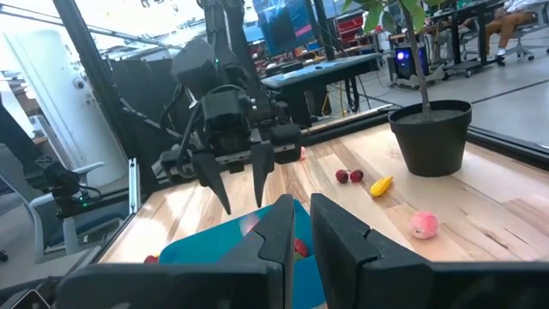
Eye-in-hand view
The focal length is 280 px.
[request] When the red cherry at (341, 177) is moved over to the red strawberry at (302, 250), does it end up farther from the camera or closer to it?
[reply] Closer.
[request] Which direction on screen, down or up, brings the red strawberry at (302, 250) to the red cherry at (341, 177)?
[reply] Up.
[request] Does shifting the gripper rightward move it away from the red strawberry at (302, 250)?
[reply] No.
